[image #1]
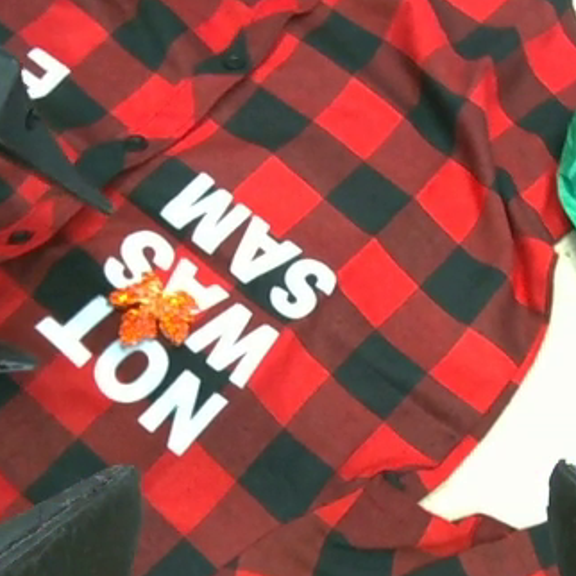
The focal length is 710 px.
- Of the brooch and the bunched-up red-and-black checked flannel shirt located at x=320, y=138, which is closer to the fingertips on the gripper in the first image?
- the brooch
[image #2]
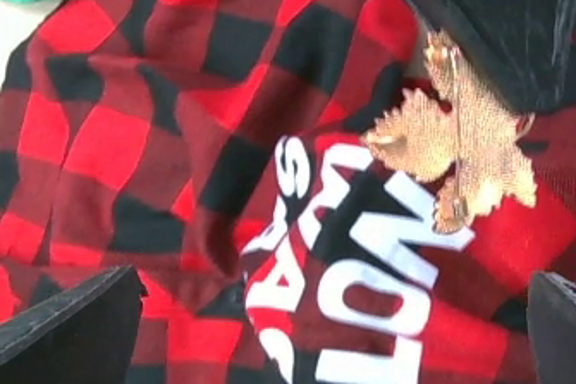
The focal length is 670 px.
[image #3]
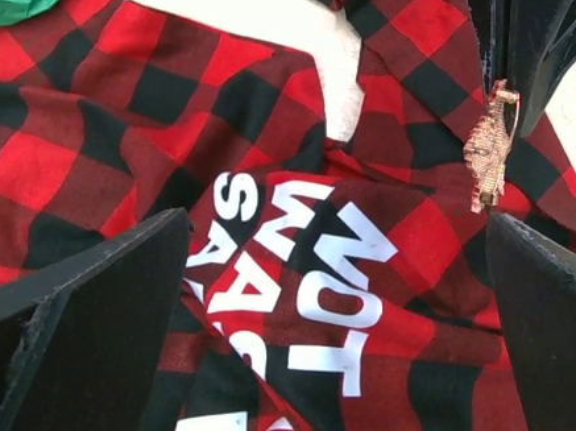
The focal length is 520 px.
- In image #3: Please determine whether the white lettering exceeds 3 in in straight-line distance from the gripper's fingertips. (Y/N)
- Y
